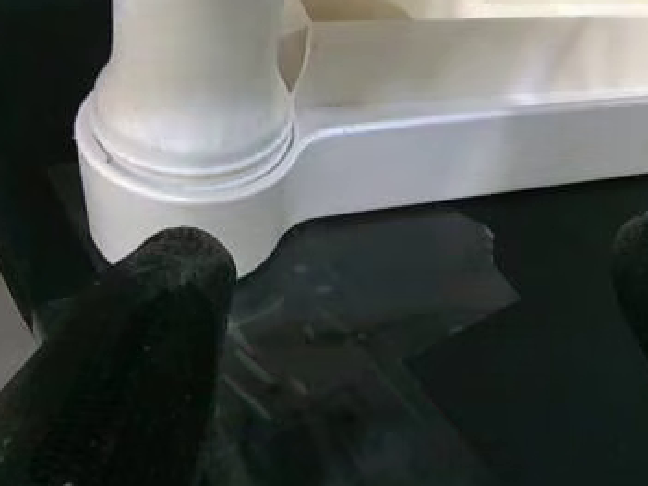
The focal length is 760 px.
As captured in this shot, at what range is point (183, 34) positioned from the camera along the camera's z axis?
0.564 feet

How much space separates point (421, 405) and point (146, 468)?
0.458ft

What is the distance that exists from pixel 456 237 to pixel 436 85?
0.169 feet

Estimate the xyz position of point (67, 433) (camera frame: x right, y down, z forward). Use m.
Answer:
(-0.021, 0.016, 0.066)

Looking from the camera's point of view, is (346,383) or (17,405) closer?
(17,405)

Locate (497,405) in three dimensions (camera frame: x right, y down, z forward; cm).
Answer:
(4.6, 4.3, 20.2)

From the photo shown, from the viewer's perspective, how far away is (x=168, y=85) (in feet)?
0.60

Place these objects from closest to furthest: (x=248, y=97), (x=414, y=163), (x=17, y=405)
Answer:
(x=17, y=405) → (x=248, y=97) → (x=414, y=163)

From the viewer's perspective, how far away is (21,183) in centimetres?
22.9

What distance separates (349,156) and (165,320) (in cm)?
15.2

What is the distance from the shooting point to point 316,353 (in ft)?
0.69

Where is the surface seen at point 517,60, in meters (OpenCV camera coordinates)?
(0.063, -0.059, 0.235)

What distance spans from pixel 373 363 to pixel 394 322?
0.02 m

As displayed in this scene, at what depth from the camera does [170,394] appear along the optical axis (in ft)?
0.25

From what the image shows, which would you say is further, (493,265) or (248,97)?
(493,265)

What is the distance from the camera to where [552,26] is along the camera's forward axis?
23.5cm

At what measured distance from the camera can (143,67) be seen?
0.18 metres

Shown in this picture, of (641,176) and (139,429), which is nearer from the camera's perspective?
(139,429)

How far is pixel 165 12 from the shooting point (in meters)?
0.17

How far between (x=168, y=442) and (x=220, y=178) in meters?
0.13

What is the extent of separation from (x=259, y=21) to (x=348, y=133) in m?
0.05

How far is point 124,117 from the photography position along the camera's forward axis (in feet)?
0.63

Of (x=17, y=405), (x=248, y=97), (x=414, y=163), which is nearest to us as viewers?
(x=17, y=405)
